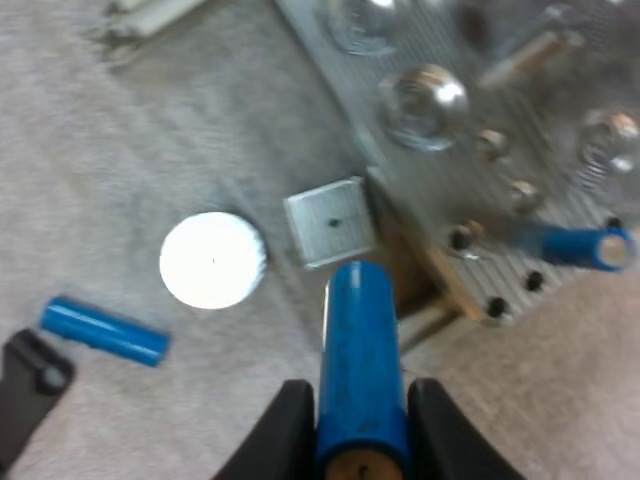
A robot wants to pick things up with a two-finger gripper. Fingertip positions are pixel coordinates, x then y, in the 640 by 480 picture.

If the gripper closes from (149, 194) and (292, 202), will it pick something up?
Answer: No

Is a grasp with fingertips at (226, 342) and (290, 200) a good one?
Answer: No

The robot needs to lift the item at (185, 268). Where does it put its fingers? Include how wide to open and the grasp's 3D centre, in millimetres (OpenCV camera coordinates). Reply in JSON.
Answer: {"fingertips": [[182, 201], [252, 313]], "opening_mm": 71, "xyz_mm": [-60, 4, 330]}

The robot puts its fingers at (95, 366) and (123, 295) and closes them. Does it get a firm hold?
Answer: Yes

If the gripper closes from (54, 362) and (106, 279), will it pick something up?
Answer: No

